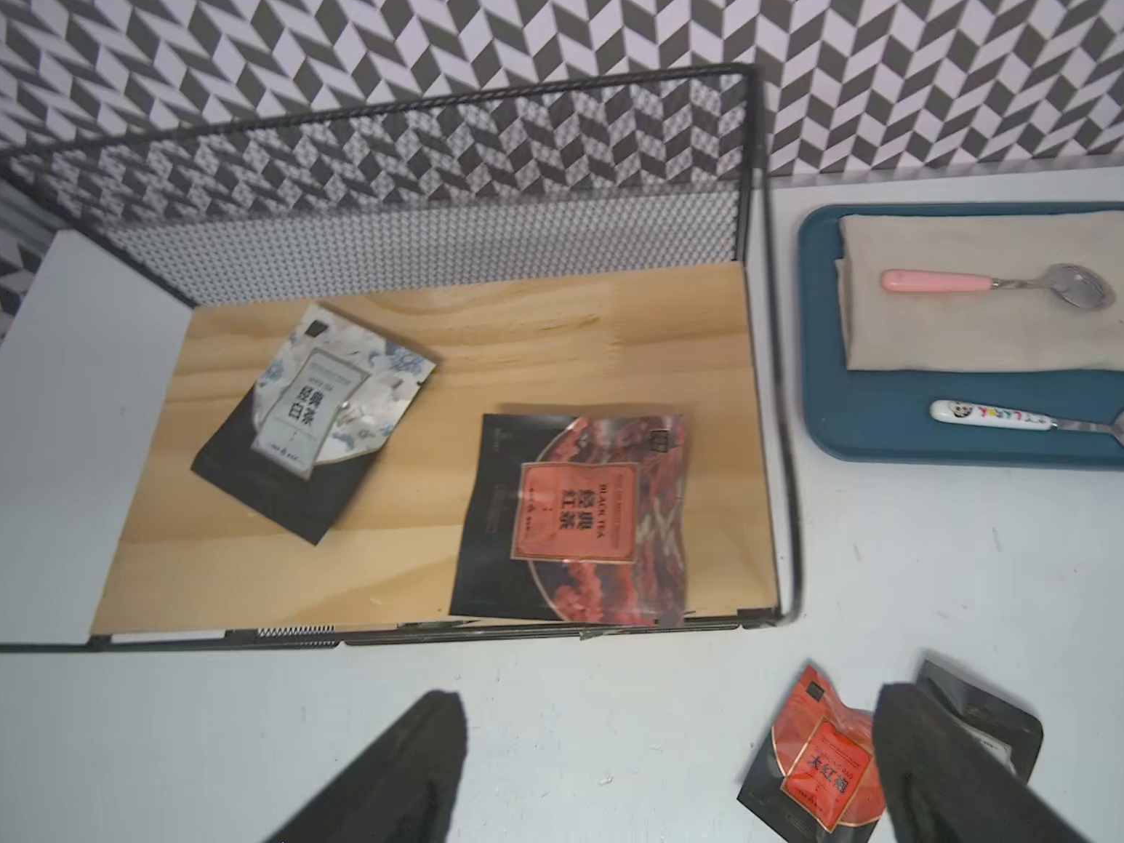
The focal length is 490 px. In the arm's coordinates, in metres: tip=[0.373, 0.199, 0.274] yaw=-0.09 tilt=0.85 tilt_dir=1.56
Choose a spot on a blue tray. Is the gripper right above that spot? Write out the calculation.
Blue tray: at (866, 408)
Spot straight below the gripper: (666, 656)
Gap right in the picture ≈ 0.162 m
Gap up in the picture ≈ 0.168 m
Picture right, in the arm's axes = (cos(yaw), sin(yaw)) = (cos(-0.09), sin(-0.09)) = (0.996, -0.090)
Picture up, in the arm's axes = (-sin(yaw), cos(yaw)) = (0.090, 0.996)
Move = gap right × picture right + gap up × picture up = 0.162 × (0.996, -0.090) + 0.168 × (0.090, 0.996) = (0.176, 0.153) m
Goal = tip + move = (0.373, 0.199) + (0.176, 0.153) = (0.549, 0.352) m
Length of the move = √(0.176² + 0.153²) = 0.233 m
Lined up (within 0.02 m)? 0.233 ≥ 0.02, so no
